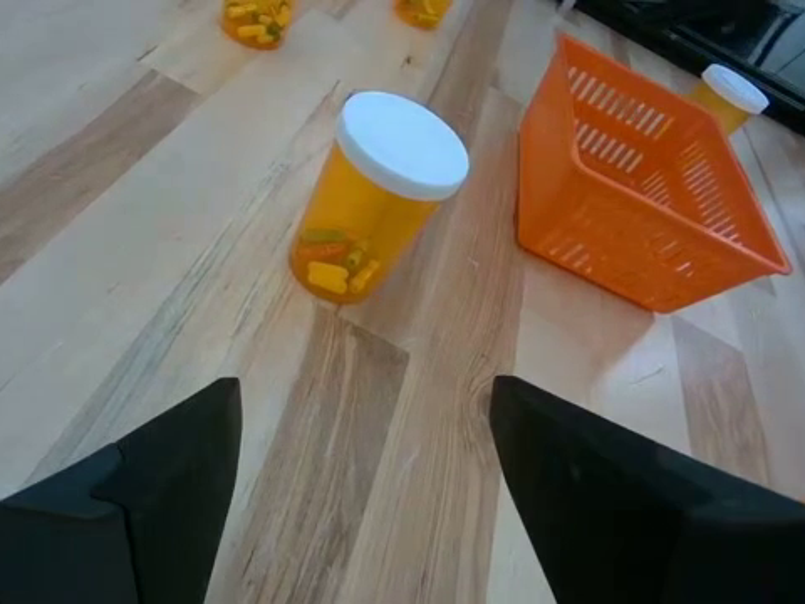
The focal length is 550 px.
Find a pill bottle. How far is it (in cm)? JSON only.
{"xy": [394, 170], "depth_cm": 16.0}
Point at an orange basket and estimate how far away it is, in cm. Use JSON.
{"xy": [641, 212], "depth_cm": 23.5}
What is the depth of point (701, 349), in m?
0.28
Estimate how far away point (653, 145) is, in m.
0.35
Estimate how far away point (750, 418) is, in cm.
26.1
